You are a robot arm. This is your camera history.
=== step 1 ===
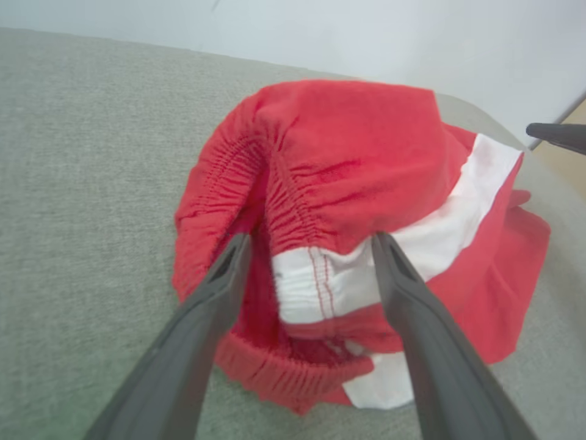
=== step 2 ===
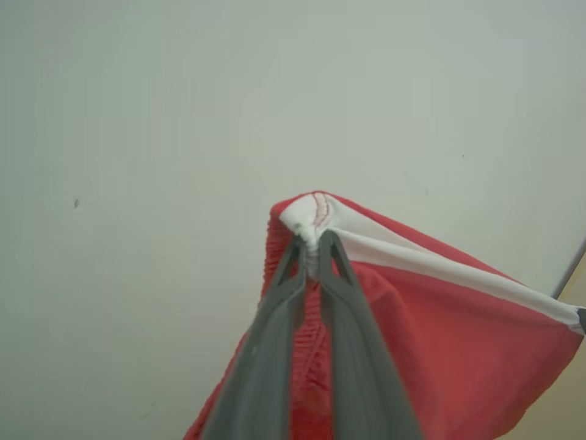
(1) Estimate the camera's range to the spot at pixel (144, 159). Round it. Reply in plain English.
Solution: That's 34 cm.
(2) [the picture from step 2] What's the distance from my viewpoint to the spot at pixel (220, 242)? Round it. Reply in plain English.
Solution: Close to 41 cm.
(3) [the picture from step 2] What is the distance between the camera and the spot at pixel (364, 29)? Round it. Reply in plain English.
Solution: About 41 cm.
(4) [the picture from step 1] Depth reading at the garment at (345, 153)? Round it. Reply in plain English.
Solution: Estimated at 11 cm.
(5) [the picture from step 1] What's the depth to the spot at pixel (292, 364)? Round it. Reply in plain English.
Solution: Its depth is about 10 cm.
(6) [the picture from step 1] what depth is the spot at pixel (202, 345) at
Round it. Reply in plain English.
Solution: Around 7 cm.
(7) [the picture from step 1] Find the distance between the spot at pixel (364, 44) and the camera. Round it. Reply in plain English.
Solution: 55 cm.
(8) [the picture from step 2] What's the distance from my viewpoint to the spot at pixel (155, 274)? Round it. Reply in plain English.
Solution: 38 cm.
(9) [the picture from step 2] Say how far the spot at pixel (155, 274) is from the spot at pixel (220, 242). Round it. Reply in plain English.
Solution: Just about 9 cm.
